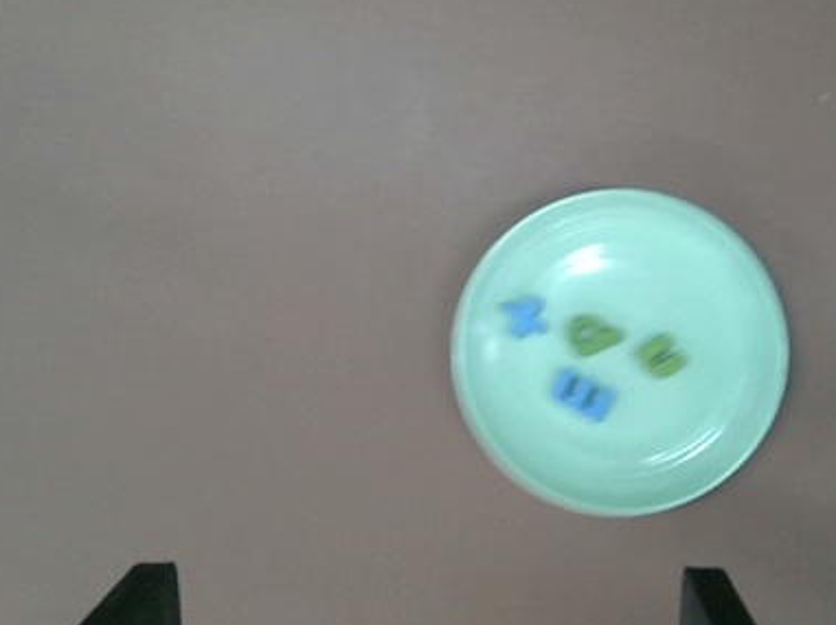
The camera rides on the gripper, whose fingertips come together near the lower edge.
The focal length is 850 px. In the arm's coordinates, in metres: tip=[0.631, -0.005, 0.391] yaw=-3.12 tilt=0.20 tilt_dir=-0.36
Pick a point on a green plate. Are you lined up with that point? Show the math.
Green plate: pixel (619, 334)
Going straight down, the gripper lands at: (581, 380)
Offset right in the image ≈ 0.025 m
Offset up in the image ≈ 0.029 m
Image right, in the arm's axes = (cos(yaw), sin(yaw)) = (cos(-3.12), sin(-3.12)) = (-1.000, -0.022)
Image up, in the arm's axes = (-sin(yaw), cos(yaw)) = (0.022, -1.000)
Move = offset right * image right + offset up * image up = 0.025 * (-1.000, -0.022) + 0.029 * (0.022, -1.000) = (-0.024, -0.030) m
Goal = tip + move = (0.631, -0.005) + (-0.024, -0.030) = (0.607, -0.035) m
Distance to move = sqrt((-0.024)^2 + (-0.030)^2) = 0.038 m
Lined up (within 0.02 m)? 0.038 >= 0.02, so no
